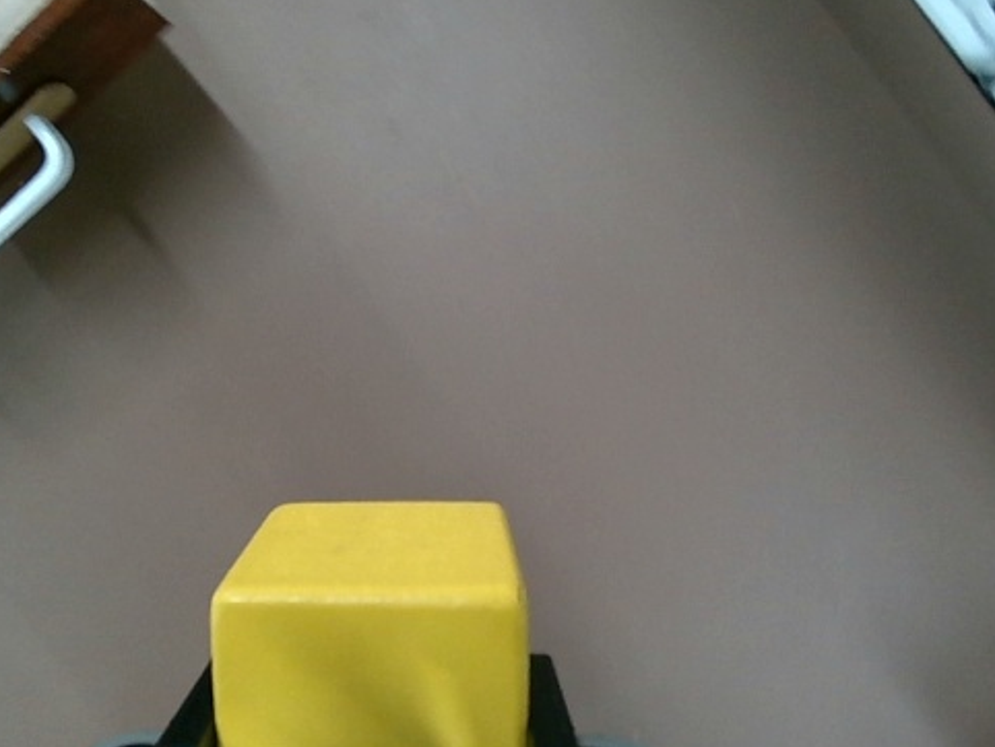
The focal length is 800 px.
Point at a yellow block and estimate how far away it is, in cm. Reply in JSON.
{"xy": [368, 622], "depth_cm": 12.3}
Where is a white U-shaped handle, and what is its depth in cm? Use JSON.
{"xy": [52, 176], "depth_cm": 40.8}
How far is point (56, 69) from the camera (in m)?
0.383
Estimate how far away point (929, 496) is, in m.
0.535
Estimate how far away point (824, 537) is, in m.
0.544
